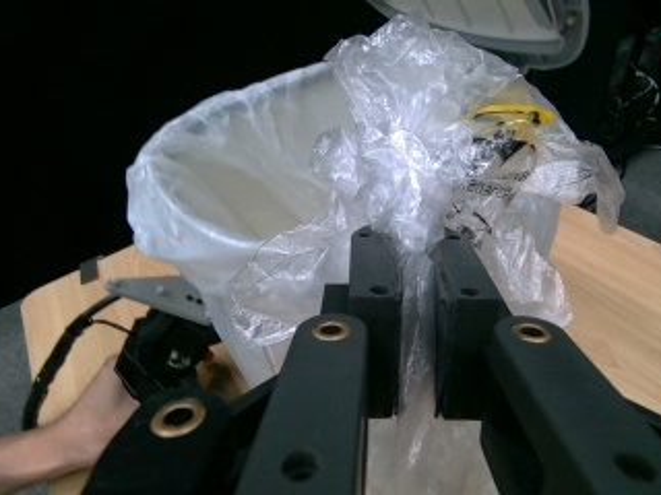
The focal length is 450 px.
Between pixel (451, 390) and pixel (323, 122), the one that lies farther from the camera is pixel (323, 122).
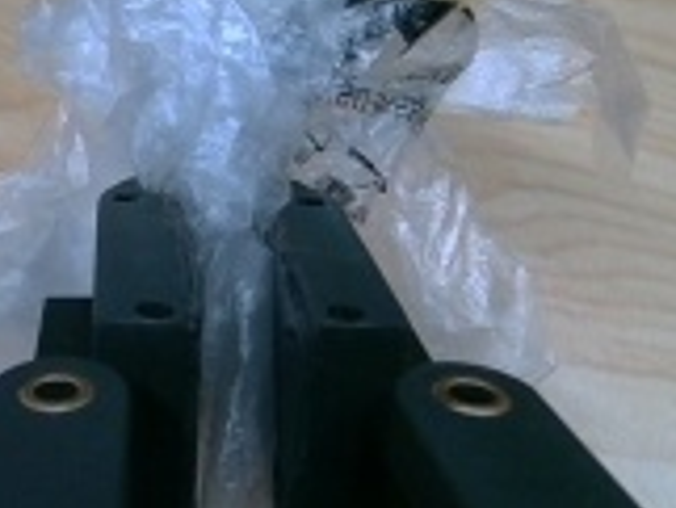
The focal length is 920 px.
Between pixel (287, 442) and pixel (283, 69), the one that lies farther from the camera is pixel (283, 69).
